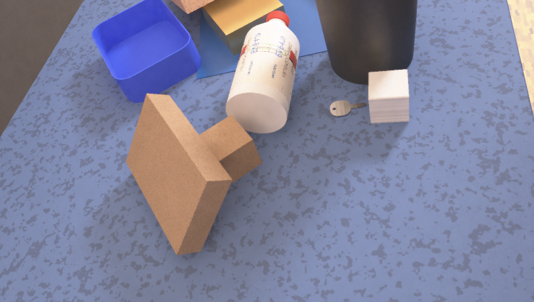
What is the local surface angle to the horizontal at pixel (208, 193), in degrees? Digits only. 90
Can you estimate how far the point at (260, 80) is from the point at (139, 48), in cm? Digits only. 28.5
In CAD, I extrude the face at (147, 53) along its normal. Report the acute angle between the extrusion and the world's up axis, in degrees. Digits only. 0
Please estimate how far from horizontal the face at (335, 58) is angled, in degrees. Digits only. 86
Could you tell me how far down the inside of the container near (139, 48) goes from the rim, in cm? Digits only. 4.3
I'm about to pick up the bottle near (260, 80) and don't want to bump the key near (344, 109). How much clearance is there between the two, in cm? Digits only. 4.7
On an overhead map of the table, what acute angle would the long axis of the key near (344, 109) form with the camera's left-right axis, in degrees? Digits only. 0
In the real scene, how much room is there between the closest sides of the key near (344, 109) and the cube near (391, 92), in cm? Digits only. 0.4
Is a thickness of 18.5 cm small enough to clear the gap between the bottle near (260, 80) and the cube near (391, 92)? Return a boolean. false
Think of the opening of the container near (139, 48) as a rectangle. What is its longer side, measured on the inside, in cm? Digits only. 15.0
